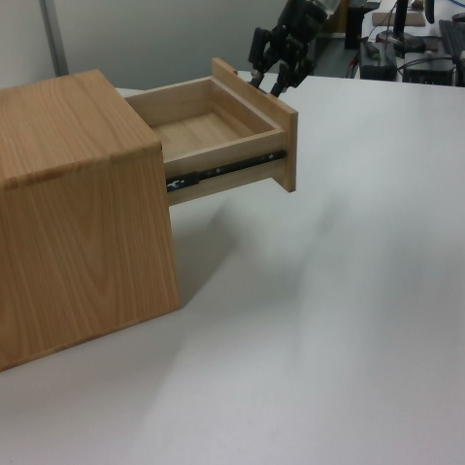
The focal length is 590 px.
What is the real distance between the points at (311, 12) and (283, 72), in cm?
11.9
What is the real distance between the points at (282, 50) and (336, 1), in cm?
11.9
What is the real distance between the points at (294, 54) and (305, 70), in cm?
4.5
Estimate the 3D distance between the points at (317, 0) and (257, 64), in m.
0.143
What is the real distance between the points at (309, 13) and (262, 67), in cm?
11.8
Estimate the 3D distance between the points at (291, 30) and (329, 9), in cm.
7.3
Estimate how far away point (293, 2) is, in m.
1.027
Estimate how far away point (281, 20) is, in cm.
103.3
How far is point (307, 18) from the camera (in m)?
1.012
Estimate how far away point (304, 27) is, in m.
1.015
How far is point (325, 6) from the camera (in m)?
1.010
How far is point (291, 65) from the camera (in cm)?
106.1
